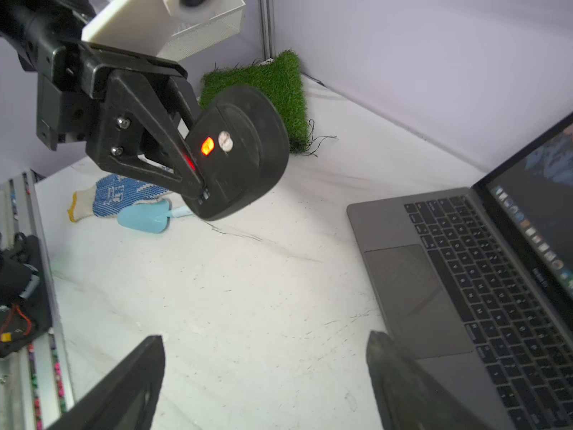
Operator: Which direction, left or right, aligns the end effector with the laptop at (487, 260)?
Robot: right
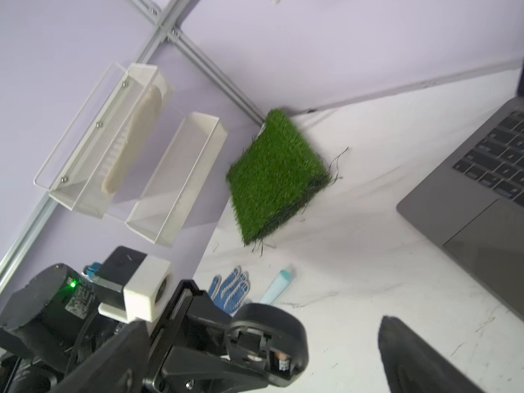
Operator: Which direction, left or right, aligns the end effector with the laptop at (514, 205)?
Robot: right
